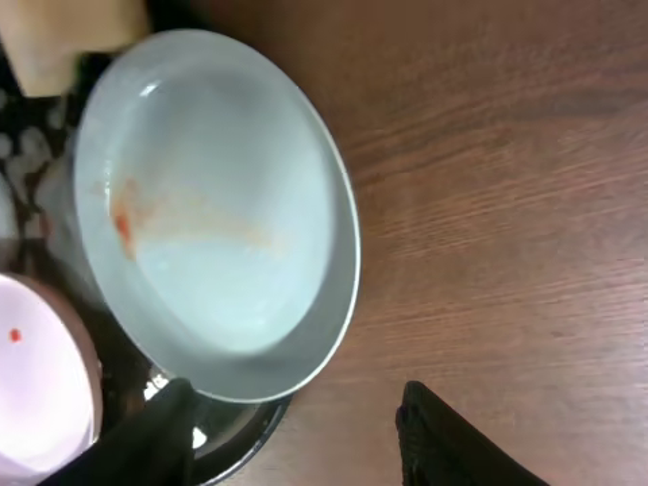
Q1. How far does the white plate at (x=219, y=222) lie from the point of view of this shot? Use meters.
A1. 0.253 m

Q2. What's the sideways correction so the jaws line up with the white plate at (x=219, y=222)? Use meters.
A2. Left: 0.044 m

